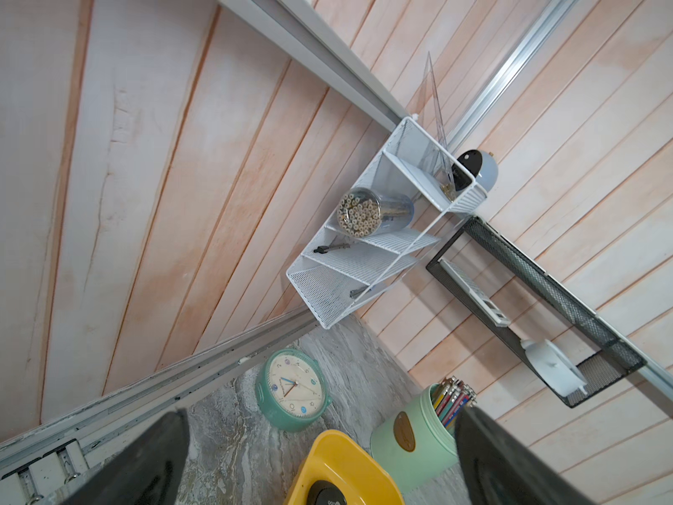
The spot at pixel (589,194) and the spot at pixel (228,108) differ in depth, and the closer of them is the spot at pixel (228,108).
Measured from the camera, the spot at pixel (368,156) is 468 millimetres away.
A straight line from the spot at pixel (589,194) to the spot at pixel (533,385) would be 379 millimetres long.
Between the spot at pixel (533,385) and the spot at pixel (73,112), the lens is nearest to the spot at pixel (73,112).
The camera is separated from the spot at pixel (306,257) by 501 millimetres.
Between the spot at pixel (651,352) and the spot at pixel (228,108), the distance is 776 millimetres.
The spot at pixel (73,112) lies at a distance from the spot at pixel (306,257) of about 363 millimetres.
